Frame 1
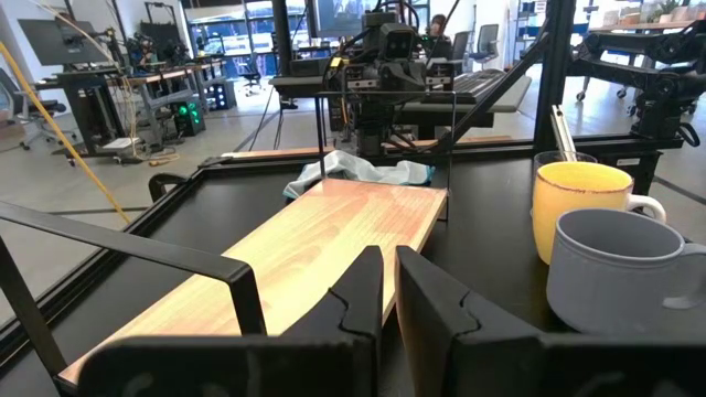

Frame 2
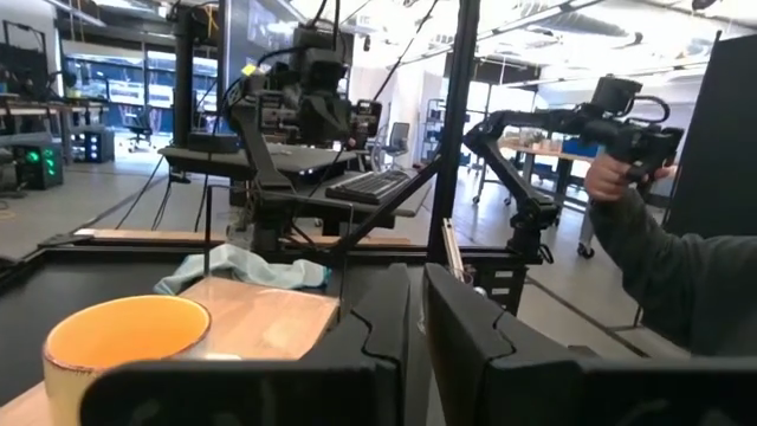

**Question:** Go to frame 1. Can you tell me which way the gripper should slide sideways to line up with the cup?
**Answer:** right

